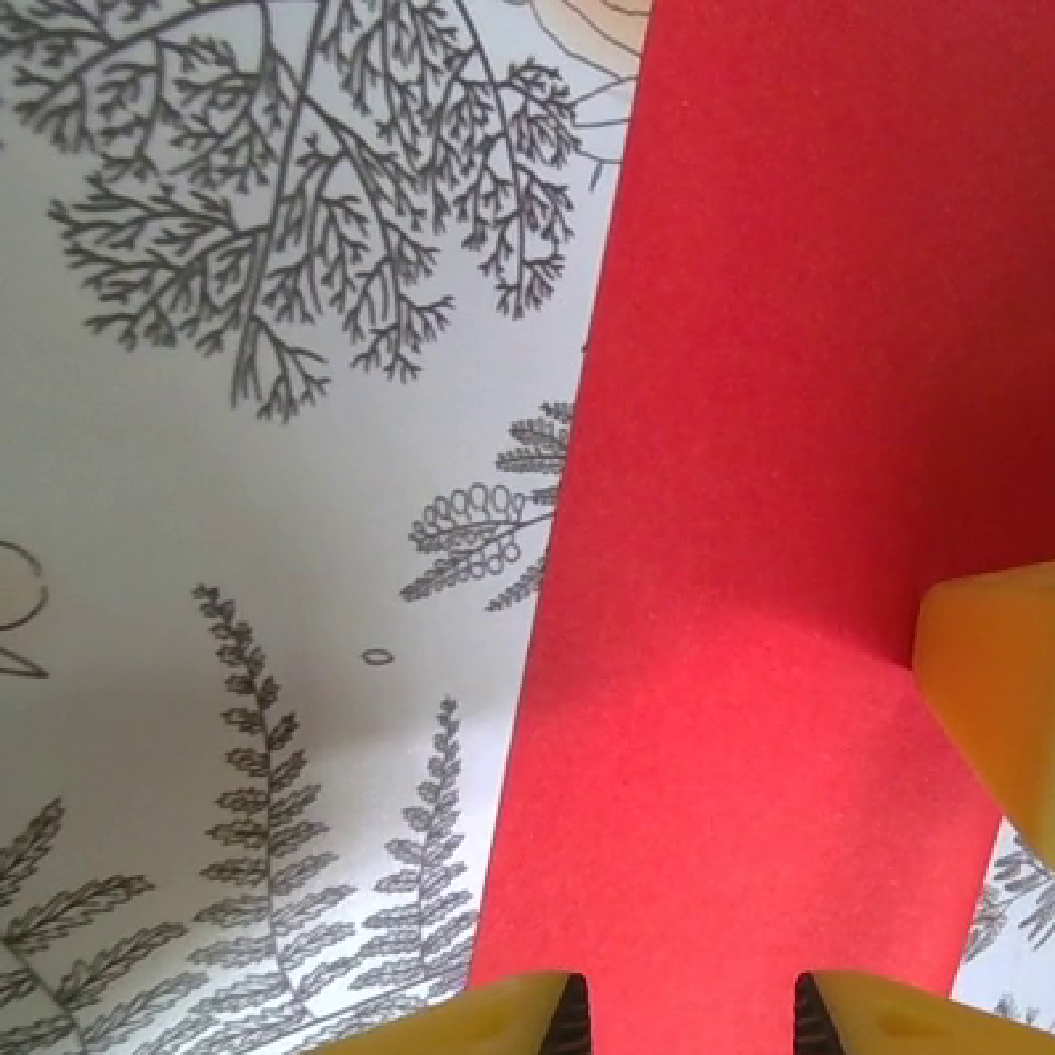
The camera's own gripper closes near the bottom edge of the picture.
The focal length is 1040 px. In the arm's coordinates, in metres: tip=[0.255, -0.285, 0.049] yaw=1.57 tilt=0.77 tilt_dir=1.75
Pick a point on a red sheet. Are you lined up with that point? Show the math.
Red sheet: at (886, 226)
Where the gripper would land if lowered straight down: (479, 871)
Error right in the picture ≈ 0.063 m
Error up in the picture ≈ 0.070 m
Picture right, in the arm's axes = (cos(yaw), sin(yaw)) = (cos(1.57), sin(1.57)) = (0.001, 1.000)
Picture up, in the arm's axes = (-sin(yaw), cos(yaw)) = (-1.000, 0.001)
Move = error right * picture right + error up * picture up = 0.063 * (0.001, 1.000) + 0.070 * (-1.000, 0.001) = (-0.070, 0.063) m
Goal = tip + move = (0.255, -0.285) + (-0.070, 0.063) = (0.185, -0.222) m
Distance to move = sqrt((-0.070)^2 + 0.063^2) = 0.094 m
Lined up (within 0.02 m)? 0.094 >= 0.02, so no
